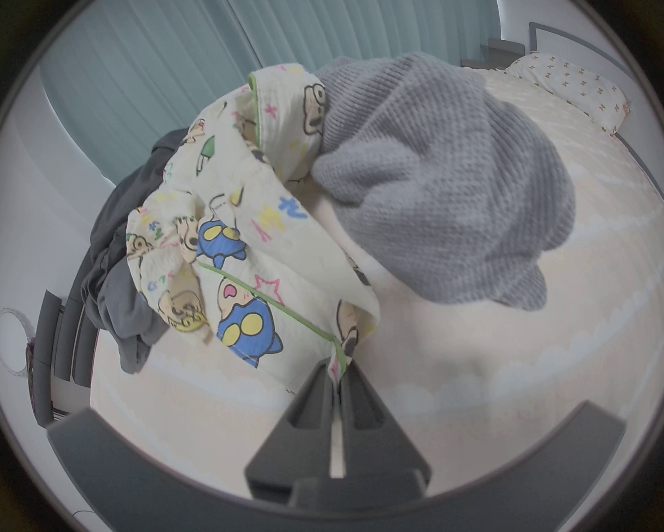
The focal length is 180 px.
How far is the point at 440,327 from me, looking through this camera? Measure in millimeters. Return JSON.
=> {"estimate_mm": 77}
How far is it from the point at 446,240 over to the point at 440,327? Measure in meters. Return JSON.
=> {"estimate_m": 0.043}
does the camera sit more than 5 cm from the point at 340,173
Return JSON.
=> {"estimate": true}
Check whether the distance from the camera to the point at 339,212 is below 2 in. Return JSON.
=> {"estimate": false}
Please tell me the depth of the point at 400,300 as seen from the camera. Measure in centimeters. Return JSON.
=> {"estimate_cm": 8.9}
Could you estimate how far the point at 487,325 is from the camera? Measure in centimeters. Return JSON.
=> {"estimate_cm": 6.9}
